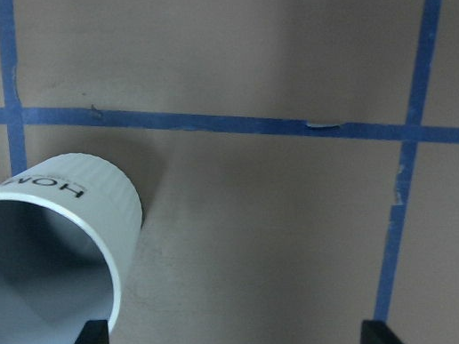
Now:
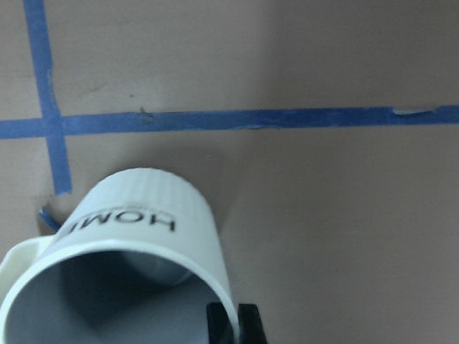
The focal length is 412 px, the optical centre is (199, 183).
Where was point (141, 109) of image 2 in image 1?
[92, 106]
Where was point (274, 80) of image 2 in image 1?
[206, 90]
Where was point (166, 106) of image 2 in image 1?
[113, 105]
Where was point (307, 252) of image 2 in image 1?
[231, 243]
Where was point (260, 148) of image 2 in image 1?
[193, 147]
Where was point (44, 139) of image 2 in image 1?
[5, 126]
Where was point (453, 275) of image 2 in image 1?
[358, 272]
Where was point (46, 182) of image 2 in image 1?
[4, 165]
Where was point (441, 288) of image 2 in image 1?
[348, 284]
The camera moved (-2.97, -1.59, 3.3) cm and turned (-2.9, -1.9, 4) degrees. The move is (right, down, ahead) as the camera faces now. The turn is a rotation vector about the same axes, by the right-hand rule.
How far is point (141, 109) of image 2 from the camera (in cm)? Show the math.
In image 1: (92, 106)
Lens distortion: small
Without the rotation = (92, 106) rotated by (2.9, 1.9, -4) degrees = (100, 92)
Disparity in x = 100 - 141 = -41 px
Pixels from centre = 100 - 199 = -99 px
Depth = (focal length * move right - pixels from centre * move ahead) / disparity = (412 * (-2.97) - (-99) * 3.3) / (-41) = (-1223.64 - (-326.7)) / (-41) = -896.94 / (-41) = 21.9 cm
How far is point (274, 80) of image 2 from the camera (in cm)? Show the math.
In image 1: (206, 90)
Lens distortion: small
Without the rotation = (206, 90) rotated by (2.9, 1.9, -4) degrees = (213, 67)
Disparity in x = 213 - 274 = -61 px
Pixels from centre = 213 - 199 = 14 px
Depth = (focal length * move right - pixels from centre * move ahead) / disparity = (412 * (-2.97) - 14 * 3.3) / (-61) = (-1223.64 - 46.2) / (-61) = -1269.84 / (-61) = 20.8 cm
